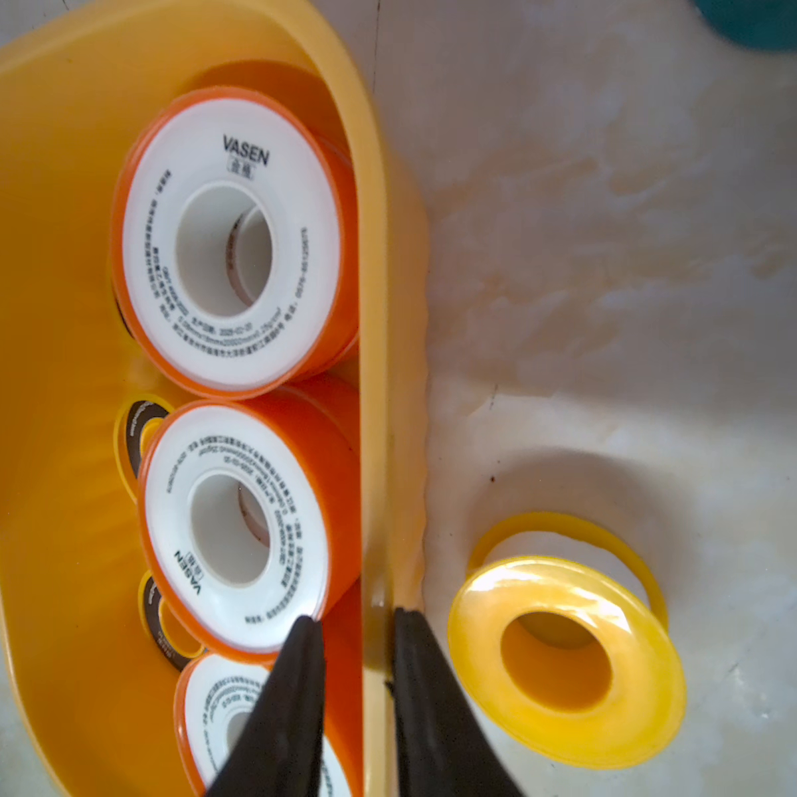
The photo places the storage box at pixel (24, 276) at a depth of 173 millimeters.
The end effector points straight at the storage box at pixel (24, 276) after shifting 131 millimeters left and 46 millimeters up.
